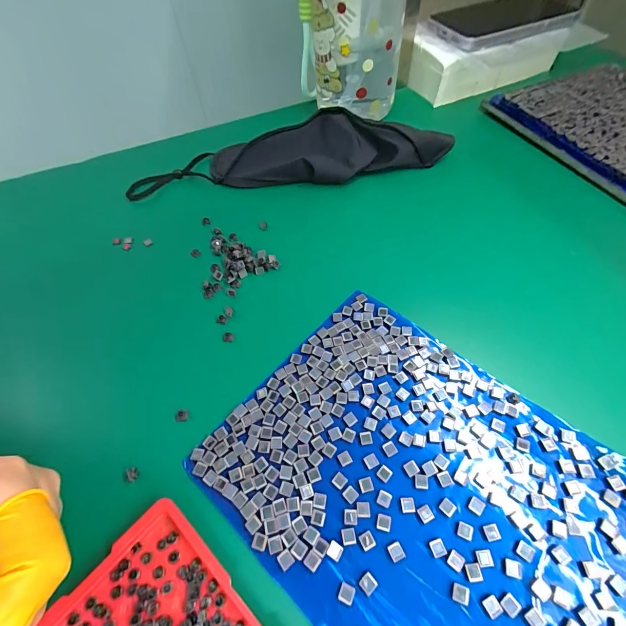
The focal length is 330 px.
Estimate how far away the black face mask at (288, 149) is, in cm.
30.0
